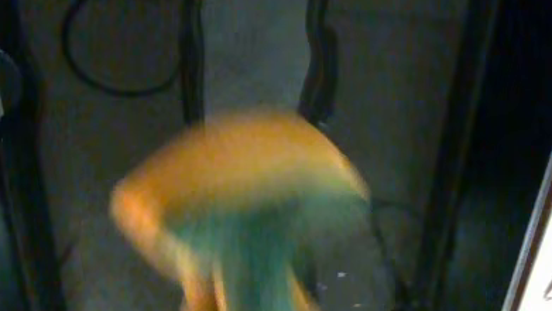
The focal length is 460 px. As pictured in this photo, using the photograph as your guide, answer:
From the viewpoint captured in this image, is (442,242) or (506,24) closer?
(506,24)

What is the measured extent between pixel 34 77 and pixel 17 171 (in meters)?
0.038

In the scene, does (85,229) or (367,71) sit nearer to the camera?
(367,71)

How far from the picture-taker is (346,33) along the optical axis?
15.6cm

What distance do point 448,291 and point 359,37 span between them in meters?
0.117

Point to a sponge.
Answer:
[242, 204]

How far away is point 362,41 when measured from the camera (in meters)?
0.157

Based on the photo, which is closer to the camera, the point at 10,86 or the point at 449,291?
the point at 10,86

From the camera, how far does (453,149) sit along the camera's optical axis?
0.173 meters

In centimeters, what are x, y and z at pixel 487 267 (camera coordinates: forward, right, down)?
(16.7, 8.1, 4.3)

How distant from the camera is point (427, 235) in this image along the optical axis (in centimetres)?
18.7

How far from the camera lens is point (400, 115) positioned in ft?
0.550

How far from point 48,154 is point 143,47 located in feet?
0.180

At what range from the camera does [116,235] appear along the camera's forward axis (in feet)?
0.608

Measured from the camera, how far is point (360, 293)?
0.198 meters

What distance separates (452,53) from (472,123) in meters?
0.028

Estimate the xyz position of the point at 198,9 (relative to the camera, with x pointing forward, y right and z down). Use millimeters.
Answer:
(153, -25, -48)

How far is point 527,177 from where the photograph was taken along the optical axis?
148mm
